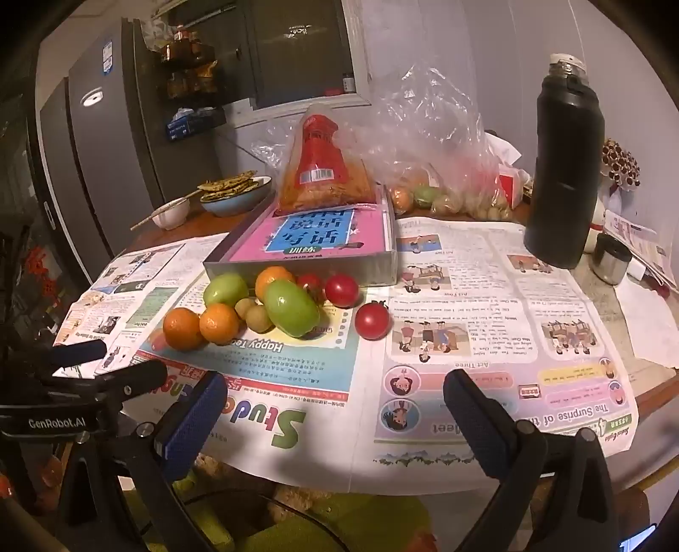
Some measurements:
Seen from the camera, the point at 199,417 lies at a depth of 3.0 in.
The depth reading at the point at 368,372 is 7.5 in.
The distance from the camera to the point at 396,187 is 15.9 in.
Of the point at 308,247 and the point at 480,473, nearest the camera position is the point at 480,473.
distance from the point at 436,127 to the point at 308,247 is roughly 10.5 in
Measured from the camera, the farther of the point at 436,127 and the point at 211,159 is the point at 211,159.
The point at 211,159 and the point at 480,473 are 63.3 in apart.
